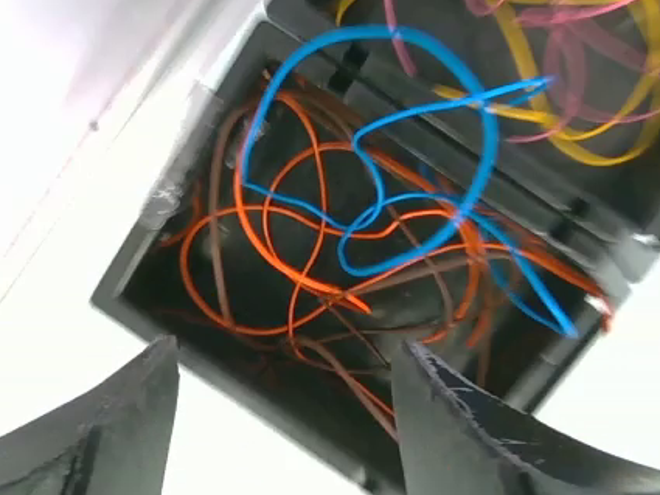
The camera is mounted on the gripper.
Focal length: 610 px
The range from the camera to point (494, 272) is 282 millimeters.
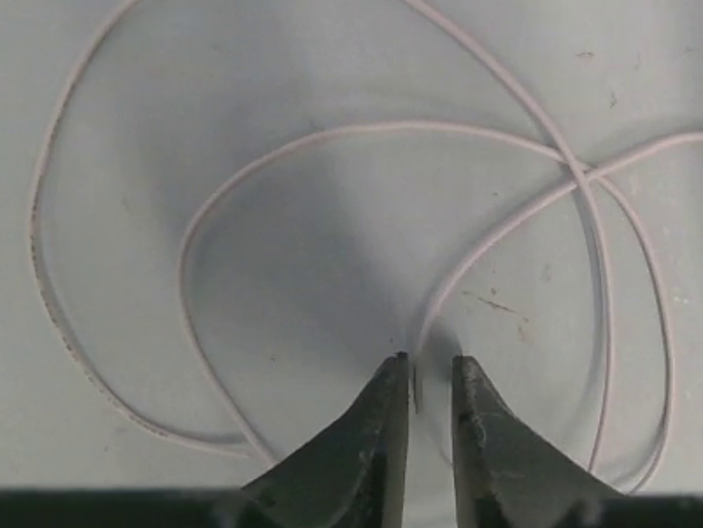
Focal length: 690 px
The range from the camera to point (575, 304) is 146 millimeters.
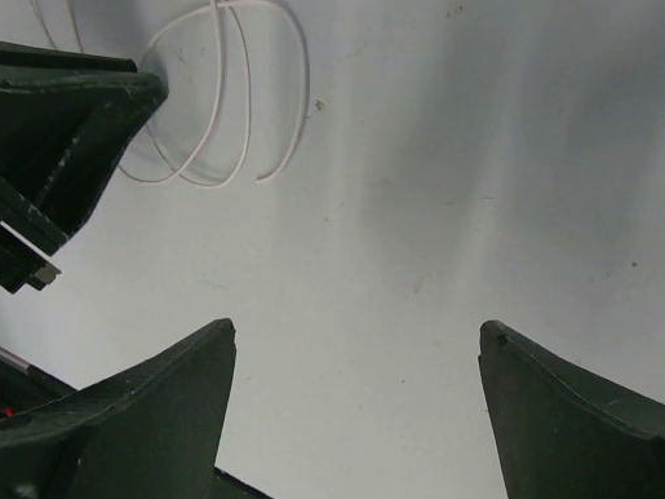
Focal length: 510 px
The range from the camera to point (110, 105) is 209 millimeters.
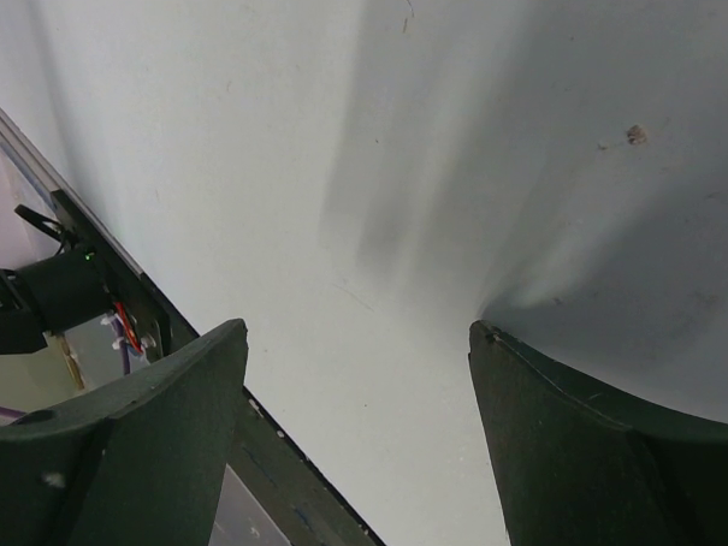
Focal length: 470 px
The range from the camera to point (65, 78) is 324 millimeters.
